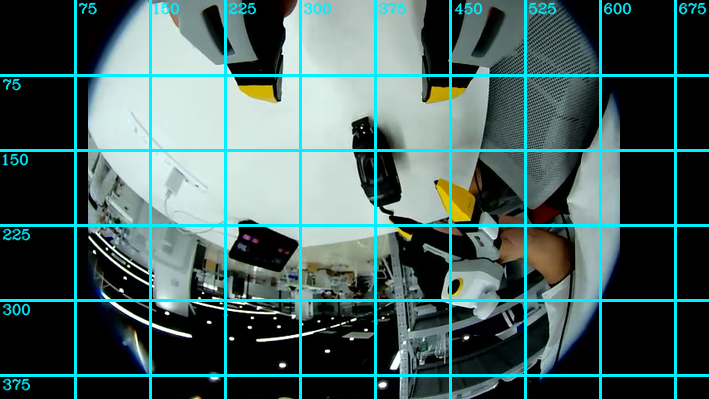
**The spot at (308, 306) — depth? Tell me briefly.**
Maybe 455.9 centimeters.

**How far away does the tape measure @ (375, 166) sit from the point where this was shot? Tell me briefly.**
21.4 centimeters from the camera.

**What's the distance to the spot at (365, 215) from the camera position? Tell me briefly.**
Estimated at 45.0 centimeters.

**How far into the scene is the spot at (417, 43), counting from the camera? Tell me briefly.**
12.9 centimeters.

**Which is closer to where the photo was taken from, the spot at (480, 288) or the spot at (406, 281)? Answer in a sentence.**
The spot at (480, 288) is closer to the camera.

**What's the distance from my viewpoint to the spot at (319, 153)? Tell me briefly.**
26.0 centimeters.

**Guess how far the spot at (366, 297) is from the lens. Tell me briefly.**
Approximately 512.1 centimeters.

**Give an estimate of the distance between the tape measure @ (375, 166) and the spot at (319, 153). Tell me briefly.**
Straight line: 9.5 centimeters.

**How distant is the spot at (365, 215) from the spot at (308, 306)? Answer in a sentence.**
That's roughly 570.7 centimeters.

